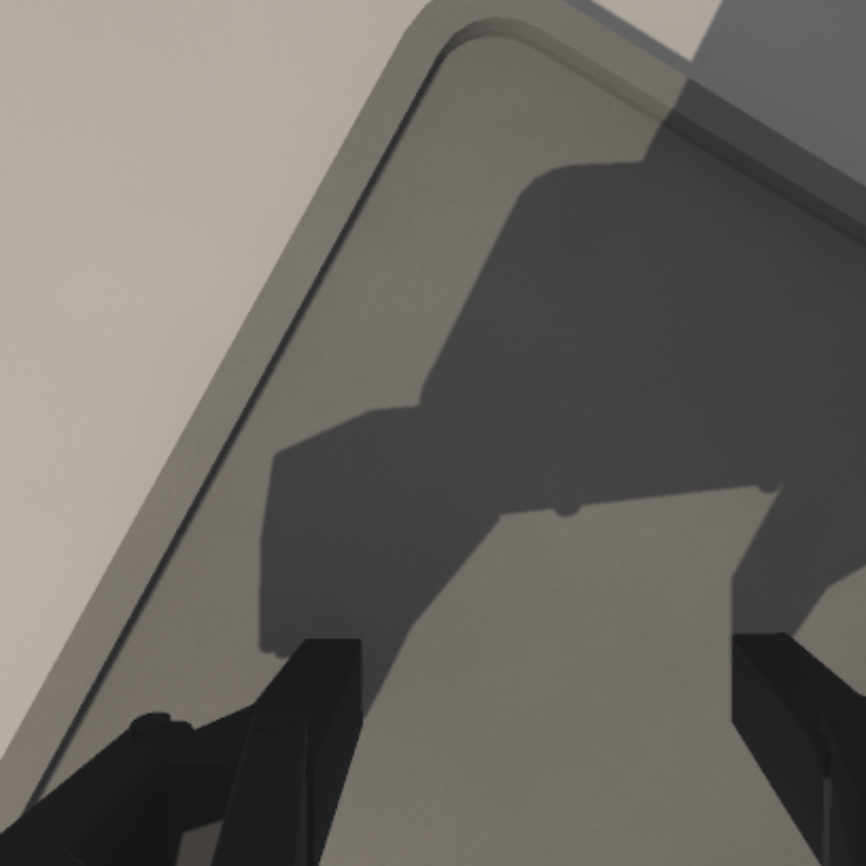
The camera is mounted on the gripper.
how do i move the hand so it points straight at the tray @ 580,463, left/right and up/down Right by 0.6 cm, up by 3.4 cm
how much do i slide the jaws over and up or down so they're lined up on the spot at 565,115 Right by 0.4 cm, up by 9.5 cm
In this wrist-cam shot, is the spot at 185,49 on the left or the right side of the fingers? Left
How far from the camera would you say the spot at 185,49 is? Roughly 12.6 cm
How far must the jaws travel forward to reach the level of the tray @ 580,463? Roughly 0.9 cm
